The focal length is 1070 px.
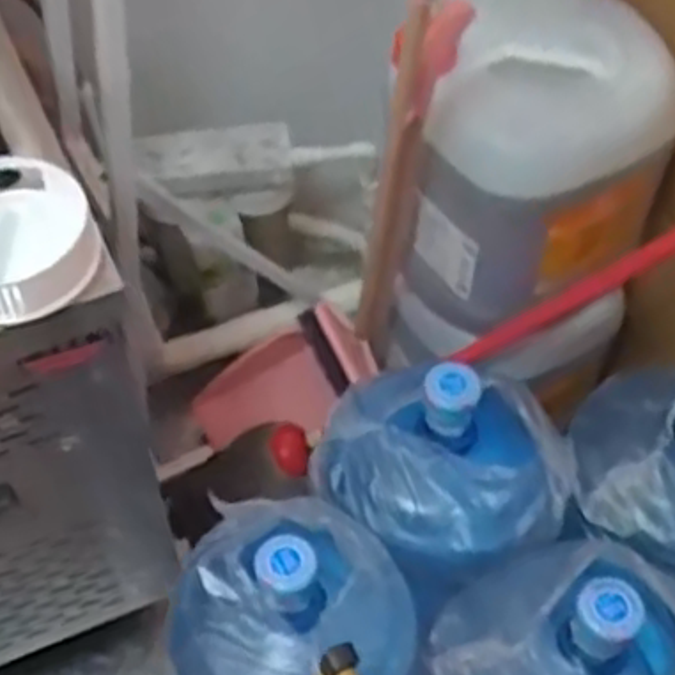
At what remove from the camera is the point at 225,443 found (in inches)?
62.37

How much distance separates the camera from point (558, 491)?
1.11m

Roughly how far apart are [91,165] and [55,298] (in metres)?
0.53

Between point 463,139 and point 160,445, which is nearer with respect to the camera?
point 463,139

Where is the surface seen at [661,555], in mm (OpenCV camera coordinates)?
(339, 229, 1129)

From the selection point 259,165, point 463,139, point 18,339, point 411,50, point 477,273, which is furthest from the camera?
point 259,165

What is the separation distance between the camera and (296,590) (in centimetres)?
99.2

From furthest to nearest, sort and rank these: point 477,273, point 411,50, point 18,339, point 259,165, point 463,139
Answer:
point 259,165
point 477,273
point 463,139
point 411,50
point 18,339

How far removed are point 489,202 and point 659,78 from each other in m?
0.21

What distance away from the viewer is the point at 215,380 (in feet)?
5.16

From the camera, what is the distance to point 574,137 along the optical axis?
1.10 metres

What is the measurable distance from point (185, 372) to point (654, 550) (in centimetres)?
77.2

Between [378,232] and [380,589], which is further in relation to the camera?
[378,232]

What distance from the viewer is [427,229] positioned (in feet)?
3.90

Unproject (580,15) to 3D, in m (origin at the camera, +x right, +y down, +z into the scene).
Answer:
(0.250, -0.332, 1.131)

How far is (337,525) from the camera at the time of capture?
1018mm

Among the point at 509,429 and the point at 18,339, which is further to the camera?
the point at 509,429

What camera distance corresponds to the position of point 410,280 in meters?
1.31

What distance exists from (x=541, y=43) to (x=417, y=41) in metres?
0.25

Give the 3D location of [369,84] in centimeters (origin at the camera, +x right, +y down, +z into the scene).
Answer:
(4.8, -39.2, 167.7)

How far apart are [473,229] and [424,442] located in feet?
0.76

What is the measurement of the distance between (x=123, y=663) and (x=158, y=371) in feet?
1.45

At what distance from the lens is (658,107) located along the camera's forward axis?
109.2 centimetres
